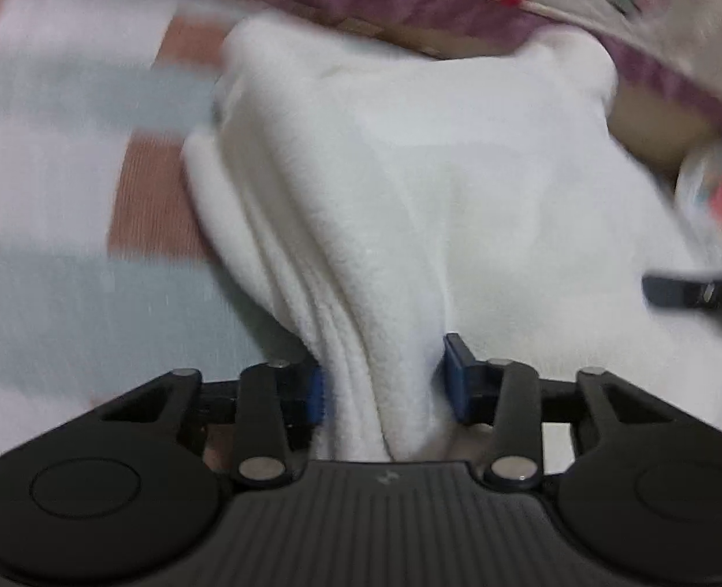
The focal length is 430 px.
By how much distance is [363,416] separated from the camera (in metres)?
0.129

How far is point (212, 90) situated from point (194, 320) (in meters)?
0.154

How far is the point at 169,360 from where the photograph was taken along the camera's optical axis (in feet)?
0.551

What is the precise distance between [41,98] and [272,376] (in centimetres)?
22.3

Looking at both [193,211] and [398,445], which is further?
[193,211]

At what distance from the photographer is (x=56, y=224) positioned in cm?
16.4

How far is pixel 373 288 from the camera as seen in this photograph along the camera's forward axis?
0.417ft

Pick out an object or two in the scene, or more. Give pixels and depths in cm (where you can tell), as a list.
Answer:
- white fleece garment (416,187)
- striped sheet (34,233): 15.6 cm

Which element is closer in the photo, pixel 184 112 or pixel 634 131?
pixel 184 112

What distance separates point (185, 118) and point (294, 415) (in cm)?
19.6

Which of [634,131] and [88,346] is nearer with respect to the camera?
[88,346]

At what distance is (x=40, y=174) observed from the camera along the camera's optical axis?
0.167 meters

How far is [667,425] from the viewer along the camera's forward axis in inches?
2.46

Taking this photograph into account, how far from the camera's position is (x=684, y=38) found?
342 mm

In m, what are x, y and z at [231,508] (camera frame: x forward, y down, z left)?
(0.055, 0.031, 0.019)

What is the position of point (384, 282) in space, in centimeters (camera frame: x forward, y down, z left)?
(12.9, -0.3, -0.7)

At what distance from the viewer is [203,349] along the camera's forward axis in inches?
6.98

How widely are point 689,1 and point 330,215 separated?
1.690 ft
